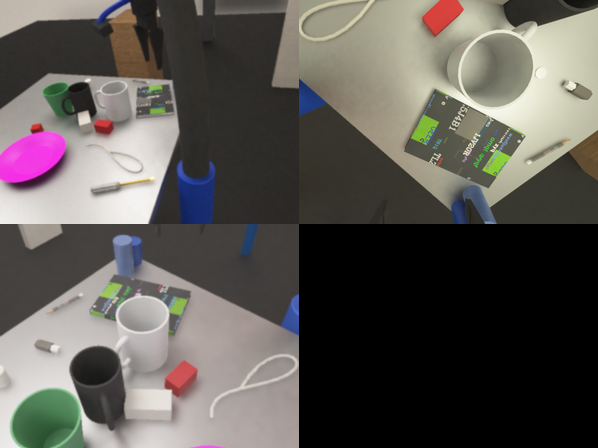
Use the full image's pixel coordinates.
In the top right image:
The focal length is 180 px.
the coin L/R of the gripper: Right
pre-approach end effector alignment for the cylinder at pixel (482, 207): Right: 0.095 meters; down: 0.116 meters
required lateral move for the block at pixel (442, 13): Right
